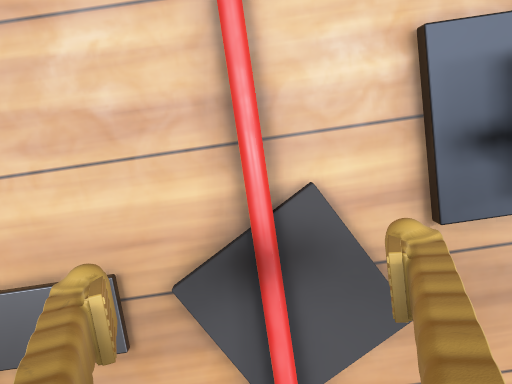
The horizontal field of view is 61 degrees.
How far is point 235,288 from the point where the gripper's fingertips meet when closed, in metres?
0.14

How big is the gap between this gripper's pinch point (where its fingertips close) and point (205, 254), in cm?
15.2

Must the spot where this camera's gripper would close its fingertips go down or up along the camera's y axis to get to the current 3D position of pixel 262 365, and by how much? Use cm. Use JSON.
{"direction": "down", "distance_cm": 10.6}

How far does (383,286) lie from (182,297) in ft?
0.56

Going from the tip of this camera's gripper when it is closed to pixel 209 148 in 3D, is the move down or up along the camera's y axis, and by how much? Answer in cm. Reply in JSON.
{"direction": "up", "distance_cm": 8.1}

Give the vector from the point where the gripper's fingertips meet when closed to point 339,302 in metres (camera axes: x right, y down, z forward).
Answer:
(0.074, 0.049, 0.143)

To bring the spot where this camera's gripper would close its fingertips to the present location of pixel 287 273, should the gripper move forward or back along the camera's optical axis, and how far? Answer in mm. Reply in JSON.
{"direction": "forward", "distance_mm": 138}

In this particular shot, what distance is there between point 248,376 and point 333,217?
158mm

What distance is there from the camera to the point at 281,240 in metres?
0.36

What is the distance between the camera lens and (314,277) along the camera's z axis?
36.8cm

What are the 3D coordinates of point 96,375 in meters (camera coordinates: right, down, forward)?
(-0.143, 0.164, 0.391)

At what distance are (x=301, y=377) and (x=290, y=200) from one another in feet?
0.52

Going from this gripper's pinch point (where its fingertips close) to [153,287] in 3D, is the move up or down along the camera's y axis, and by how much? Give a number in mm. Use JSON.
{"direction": "down", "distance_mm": 38}

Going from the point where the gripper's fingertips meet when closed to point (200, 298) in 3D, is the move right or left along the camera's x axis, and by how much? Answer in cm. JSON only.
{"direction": "left", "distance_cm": 4.4}

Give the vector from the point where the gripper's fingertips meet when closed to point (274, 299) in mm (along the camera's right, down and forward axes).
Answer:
(18, 41, 118)

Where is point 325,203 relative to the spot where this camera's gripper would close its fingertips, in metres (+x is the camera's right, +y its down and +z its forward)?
(0.060, -0.035, 0.129)

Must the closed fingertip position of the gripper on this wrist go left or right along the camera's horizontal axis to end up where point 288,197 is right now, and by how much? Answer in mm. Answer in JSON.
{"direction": "right", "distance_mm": 31}

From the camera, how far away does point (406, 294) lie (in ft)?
0.62

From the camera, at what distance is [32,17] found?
343mm

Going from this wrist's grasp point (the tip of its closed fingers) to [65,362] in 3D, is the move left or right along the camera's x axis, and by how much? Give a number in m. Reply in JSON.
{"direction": "left", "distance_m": 0.056}
